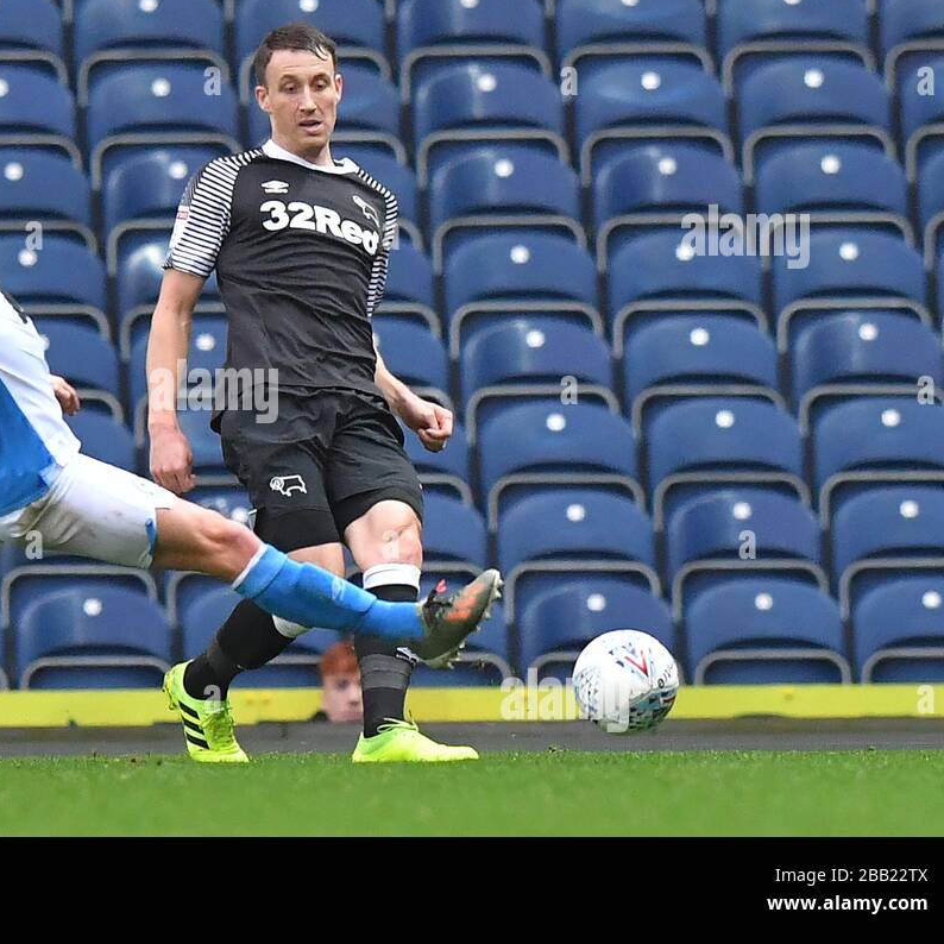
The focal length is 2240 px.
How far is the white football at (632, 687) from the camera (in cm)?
641.0
